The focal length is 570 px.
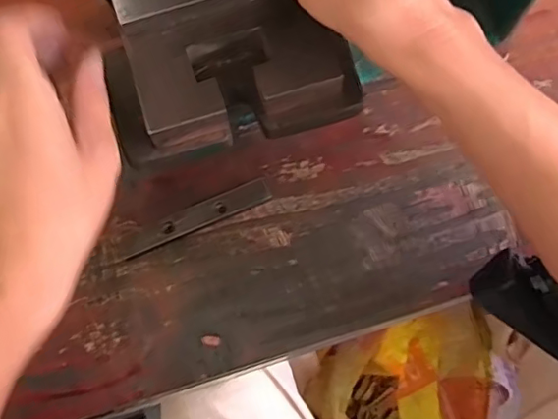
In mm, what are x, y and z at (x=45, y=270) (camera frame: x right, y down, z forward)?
(-102, 27, 249)

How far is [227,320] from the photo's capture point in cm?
35.7

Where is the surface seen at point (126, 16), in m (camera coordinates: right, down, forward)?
(-0.077, -0.097, 0.287)

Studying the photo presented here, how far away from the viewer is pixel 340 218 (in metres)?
0.369

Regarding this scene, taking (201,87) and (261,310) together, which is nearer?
(201,87)

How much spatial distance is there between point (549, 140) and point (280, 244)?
0.571ft

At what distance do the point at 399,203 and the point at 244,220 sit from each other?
3.99 inches

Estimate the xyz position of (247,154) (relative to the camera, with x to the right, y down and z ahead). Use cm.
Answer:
(-2.2, -3.7, 38.6)

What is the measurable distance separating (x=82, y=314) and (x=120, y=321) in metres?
0.024

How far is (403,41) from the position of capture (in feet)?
0.802

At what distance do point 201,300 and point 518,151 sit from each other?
20.5cm

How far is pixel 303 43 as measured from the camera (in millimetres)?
296

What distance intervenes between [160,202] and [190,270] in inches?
1.97

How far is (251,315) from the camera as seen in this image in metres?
0.357

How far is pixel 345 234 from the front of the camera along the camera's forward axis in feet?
1.199

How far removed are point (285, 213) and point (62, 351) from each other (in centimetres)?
16.1

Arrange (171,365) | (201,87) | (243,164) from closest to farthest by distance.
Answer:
(201,87), (171,365), (243,164)

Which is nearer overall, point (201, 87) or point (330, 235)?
point (201, 87)

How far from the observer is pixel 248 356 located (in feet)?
1.147

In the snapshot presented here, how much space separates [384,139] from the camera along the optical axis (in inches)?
15.28

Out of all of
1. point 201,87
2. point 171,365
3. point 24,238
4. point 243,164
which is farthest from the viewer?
point 243,164

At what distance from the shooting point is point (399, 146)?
0.386 metres
